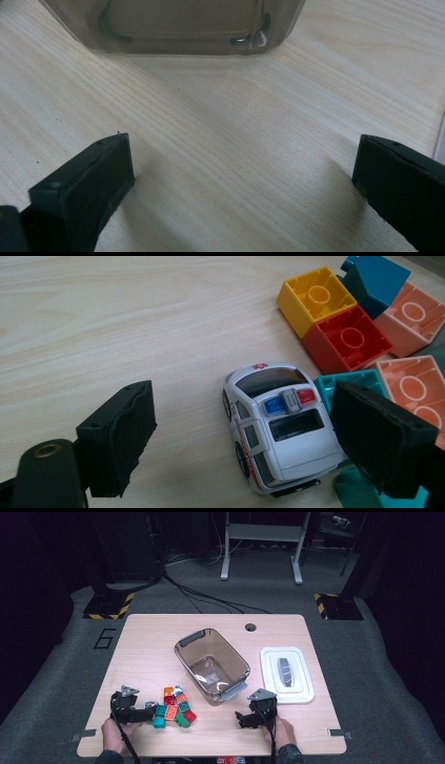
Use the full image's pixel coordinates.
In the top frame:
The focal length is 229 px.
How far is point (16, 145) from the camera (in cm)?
10.6
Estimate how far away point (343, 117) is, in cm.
11.2
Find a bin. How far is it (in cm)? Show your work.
Location: (179, 26)
Endpoints: (64, 28), (293, 28)
Apparent size = 293 - 64 = 229 px
Actual size ≈ 14.1 cm
Distance = focal length × actual size / apparent size = 229 × 14.1 / 229 = 14.1 cm
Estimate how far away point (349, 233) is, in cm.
8.9
